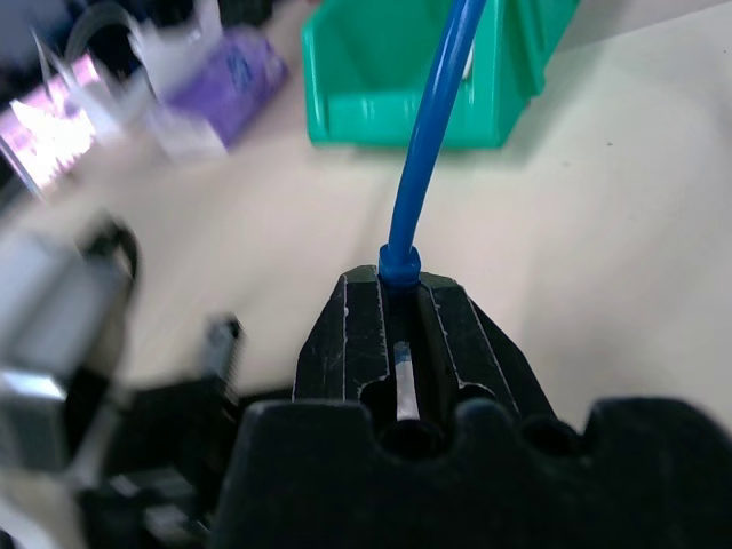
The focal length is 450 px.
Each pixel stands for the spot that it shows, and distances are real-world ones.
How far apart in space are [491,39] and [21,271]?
188 mm

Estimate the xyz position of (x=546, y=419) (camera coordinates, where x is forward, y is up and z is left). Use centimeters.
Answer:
(6.5, -2.1, -2.7)

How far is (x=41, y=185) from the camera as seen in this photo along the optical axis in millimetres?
587

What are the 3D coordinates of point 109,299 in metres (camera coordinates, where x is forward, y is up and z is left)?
(0.118, -0.007, 0.066)

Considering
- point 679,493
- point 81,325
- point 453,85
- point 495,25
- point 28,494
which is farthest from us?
point 495,25

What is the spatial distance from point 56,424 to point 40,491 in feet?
0.194

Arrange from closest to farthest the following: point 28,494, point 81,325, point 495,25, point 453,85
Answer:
point 453,85, point 81,325, point 28,494, point 495,25

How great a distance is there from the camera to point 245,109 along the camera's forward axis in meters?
0.383

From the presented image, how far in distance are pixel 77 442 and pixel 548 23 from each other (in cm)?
26.0

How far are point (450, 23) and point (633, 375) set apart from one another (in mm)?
113

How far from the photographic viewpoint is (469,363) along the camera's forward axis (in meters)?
0.069

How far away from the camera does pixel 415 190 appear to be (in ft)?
0.275

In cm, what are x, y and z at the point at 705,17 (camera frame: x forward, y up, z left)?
(22.1, 12.6, -16.9)

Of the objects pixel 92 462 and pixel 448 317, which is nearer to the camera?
pixel 448 317

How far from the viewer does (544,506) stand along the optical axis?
1.86 inches

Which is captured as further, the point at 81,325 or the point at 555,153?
the point at 555,153

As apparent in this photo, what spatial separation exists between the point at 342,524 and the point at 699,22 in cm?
28.4

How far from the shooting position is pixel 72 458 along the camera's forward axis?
0.119 meters

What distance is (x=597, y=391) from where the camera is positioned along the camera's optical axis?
13.4 centimetres

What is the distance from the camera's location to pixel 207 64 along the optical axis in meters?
0.391

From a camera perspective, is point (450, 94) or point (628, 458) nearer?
point (628, 458)

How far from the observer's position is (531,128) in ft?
0.756

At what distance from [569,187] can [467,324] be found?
0.144 meters
